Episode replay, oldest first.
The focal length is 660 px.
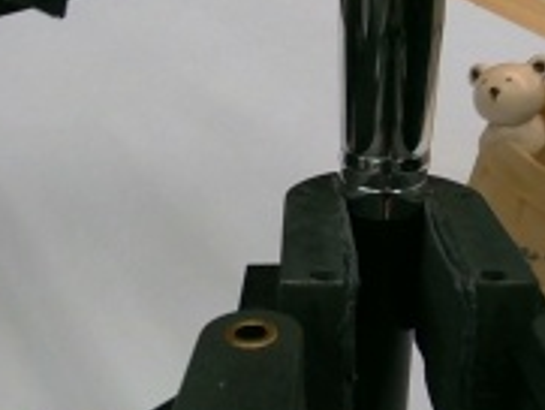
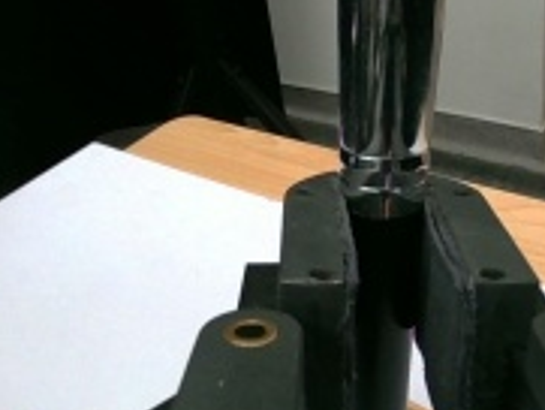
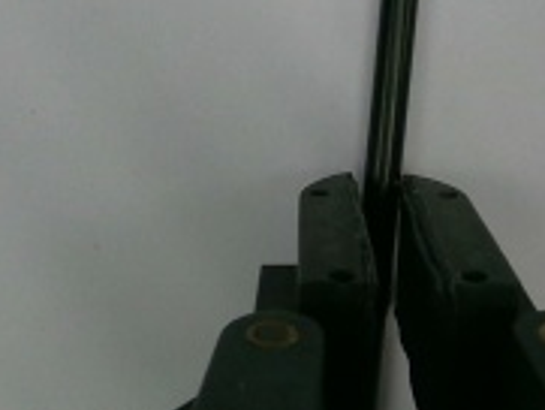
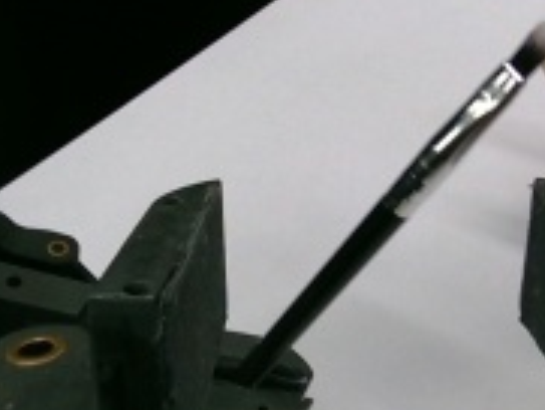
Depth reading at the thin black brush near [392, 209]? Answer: approx. 10.3 cm
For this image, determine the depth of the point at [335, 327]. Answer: approx. 28.7 cm
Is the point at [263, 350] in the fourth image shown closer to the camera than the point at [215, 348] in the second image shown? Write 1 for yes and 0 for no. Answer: 0
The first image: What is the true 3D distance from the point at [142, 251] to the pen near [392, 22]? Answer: approx. 25.5 cm
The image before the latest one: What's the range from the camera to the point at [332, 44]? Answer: approx. 10.5 cm
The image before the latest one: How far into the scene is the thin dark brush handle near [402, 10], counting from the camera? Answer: approx. 10.2 cm
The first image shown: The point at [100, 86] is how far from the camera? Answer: approx. 43.3 cm
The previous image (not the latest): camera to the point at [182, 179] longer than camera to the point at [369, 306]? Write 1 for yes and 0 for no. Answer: 1
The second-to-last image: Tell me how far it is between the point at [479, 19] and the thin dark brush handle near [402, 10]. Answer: approx. 1.3 cm
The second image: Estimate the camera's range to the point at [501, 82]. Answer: approx. 143.6 cm
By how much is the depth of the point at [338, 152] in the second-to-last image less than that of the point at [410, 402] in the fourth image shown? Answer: 13.9 cm
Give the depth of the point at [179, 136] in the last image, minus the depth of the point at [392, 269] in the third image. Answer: 37.2 cm
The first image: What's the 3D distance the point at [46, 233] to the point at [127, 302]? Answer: approx. 6.5 cm
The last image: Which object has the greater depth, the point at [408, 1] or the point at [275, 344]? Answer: the point at [408, 1]
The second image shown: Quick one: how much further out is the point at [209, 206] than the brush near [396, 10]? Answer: approx. 38.0 cm
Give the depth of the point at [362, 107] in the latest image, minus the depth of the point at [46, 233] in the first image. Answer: 7.7 cm
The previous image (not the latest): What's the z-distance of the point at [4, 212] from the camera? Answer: approx. 11.3 cm
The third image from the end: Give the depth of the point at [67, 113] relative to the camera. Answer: approx. 125.3 cm
